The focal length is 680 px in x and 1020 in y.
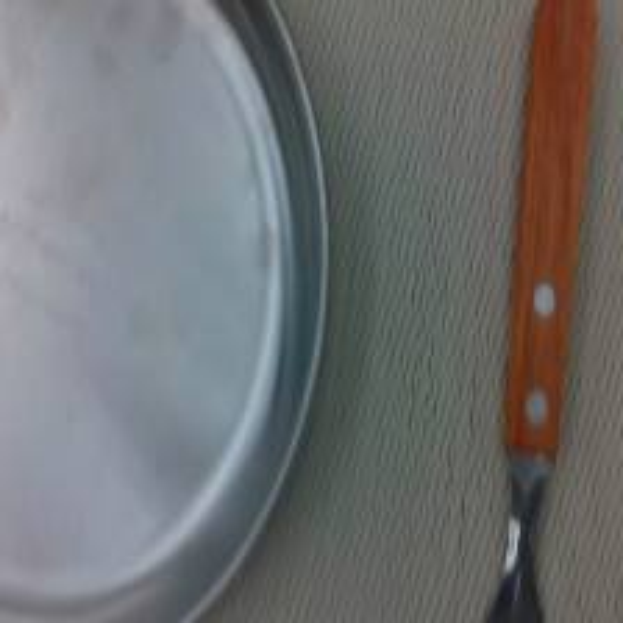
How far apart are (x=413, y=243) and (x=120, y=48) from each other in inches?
3.97

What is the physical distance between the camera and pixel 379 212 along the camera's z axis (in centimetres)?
21.3

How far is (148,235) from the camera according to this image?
0.702 ft

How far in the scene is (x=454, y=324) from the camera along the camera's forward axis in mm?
211

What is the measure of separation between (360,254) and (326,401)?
1.27 inches

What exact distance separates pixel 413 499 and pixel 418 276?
4.5 cm

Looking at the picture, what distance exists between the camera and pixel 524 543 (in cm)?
20.7

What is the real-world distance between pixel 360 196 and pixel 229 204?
0.041m

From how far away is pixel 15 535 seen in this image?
208 millimetres

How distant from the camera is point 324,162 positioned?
214 mm

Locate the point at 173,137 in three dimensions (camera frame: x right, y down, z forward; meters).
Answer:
(-0.047, -0.037, 0.216)

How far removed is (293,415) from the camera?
0.678ft

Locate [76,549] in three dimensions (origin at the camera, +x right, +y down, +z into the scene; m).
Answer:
(-0.074, 0.048, 0.207)

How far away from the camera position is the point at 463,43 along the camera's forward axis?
0.217 metres

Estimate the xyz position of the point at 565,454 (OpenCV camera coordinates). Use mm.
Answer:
(74, 29, 209)

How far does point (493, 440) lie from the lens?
0.686 feet

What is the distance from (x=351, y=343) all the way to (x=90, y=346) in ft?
0.265

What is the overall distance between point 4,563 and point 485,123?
171mm
